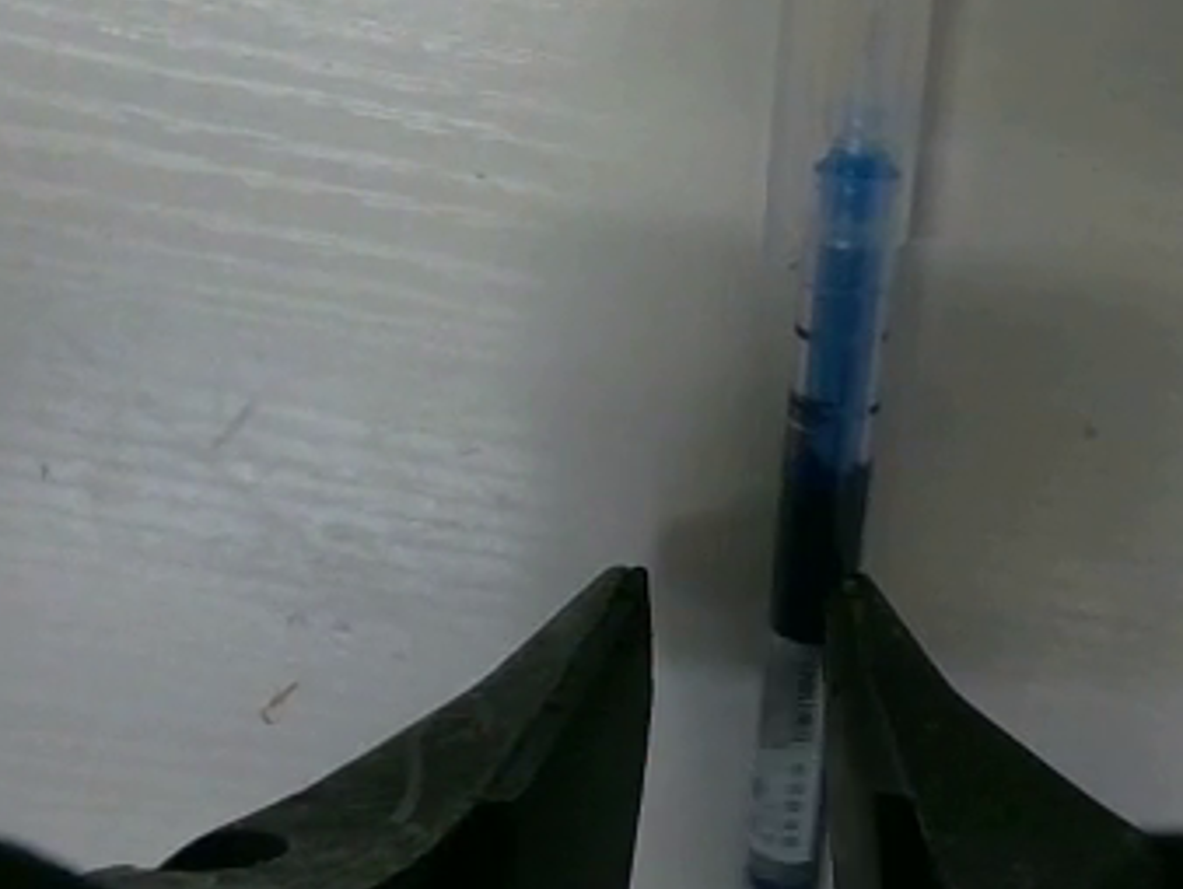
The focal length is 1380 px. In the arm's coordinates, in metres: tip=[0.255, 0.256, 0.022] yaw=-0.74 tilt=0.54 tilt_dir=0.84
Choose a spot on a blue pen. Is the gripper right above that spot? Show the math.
Blue pen: pixel (824, 376)
Going straight down, the gripper lands at: (737, 569)
Offset right in the picture: about 0.010 m
Offset up in the picture: about 0.024 m
Picture right, in the arm's axes = (cos(yaw), sin(yaw)) = (cos(-0.74), sin(-0.74)) = (0.738, -0.674)
Picture up, in the arm's axes = (-sin(yaw), cos(yaw)) = (0.674, 0.738)
Move = offset right * picture right + offset up * picture up = 0.010 * (0.738, -0.674) + 0.024 * (0.674, 0.738) = (0.024, 0.011) m
Target = tip + move = (0.255, 0.256) + (0.024, 0.011) = (0.279, 0.267) m
Length of the move = sqrt(0.024^2 + 0.011^2) = 0.026 m
Lined up (within 0.02 m)? 0.026 >= 0.02, so no
